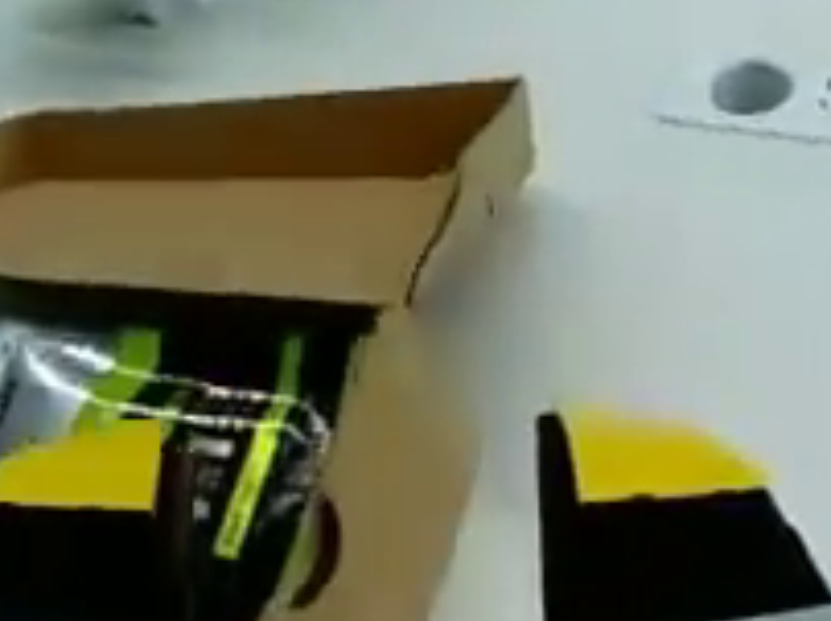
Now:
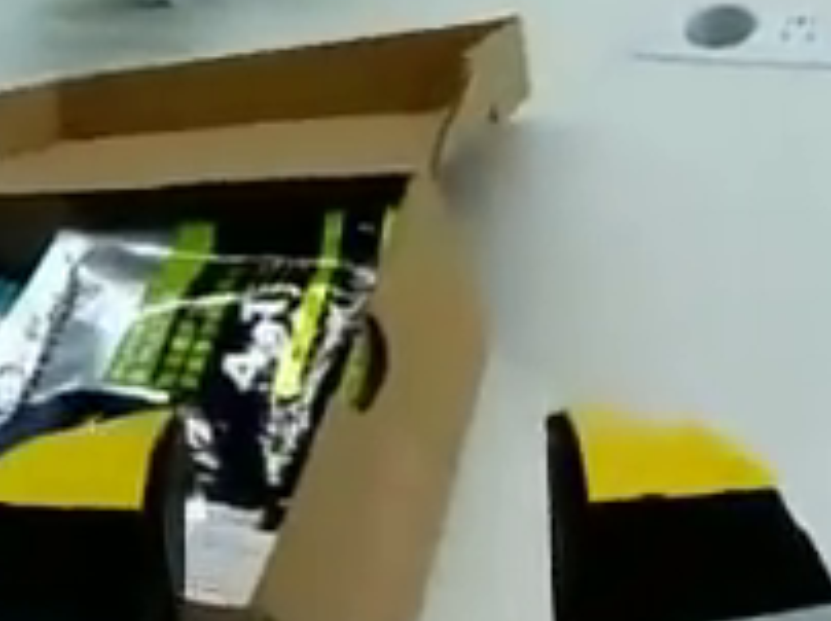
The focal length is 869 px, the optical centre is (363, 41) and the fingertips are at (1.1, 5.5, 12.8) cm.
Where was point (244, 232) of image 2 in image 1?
[192, 347]
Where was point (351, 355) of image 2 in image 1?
[300, 532]
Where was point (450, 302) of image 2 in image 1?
[427, 441]
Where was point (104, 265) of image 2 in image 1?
[48, 358]
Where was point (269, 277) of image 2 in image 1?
[217, 407]
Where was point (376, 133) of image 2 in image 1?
[362, 204]
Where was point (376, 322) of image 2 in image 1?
[328, 497]
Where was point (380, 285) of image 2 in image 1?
[337, 441]
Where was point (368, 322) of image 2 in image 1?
[319, 496]
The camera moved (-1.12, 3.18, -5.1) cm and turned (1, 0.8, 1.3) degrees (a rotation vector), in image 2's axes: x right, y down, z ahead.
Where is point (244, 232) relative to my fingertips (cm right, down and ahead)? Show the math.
In image 1: (192, 347)
Lens distortion: too large to triangulate
Depth: about 30.5 cm
Right of the camera: about -4.3 cm
Down from the camera: about 6.9 cm
From the fingertips = (right, down, depth) - fingertips = (-4.3, 6.9, 30.5) - (1.1, 5.5, 12.8) = (-5.4, 1.4, 17.7) cm
Between the fingers? no
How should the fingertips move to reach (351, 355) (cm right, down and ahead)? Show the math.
In image 1: (300, 532)
Lens distortion: too large to triangulate
Depth: about 21.2 cm
Right of the camera: about -0.3 cm
Down from the camera: about 8.0 cm
From the fingertips = (right, down, depth) - fingertips = (-0.3, 8.0, 21.2) - (1.1, 5.5, 12.8) = (-1.4, 2.5, 8.4) cm
Between the fingers? no
